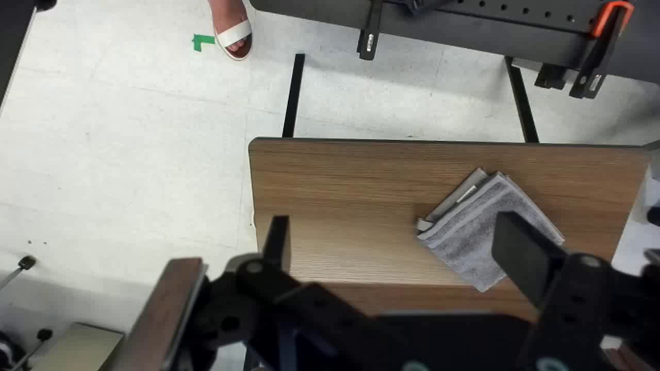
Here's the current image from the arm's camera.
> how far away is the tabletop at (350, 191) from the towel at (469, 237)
21.7 centimeters
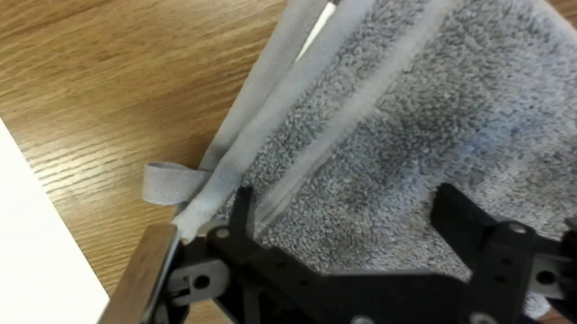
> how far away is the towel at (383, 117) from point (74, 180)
16.9 centimeters
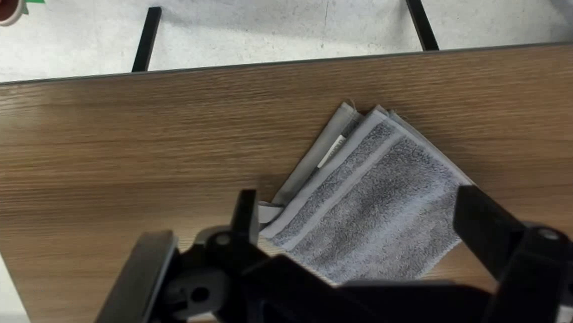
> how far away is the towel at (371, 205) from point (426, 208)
5.6 centimeters
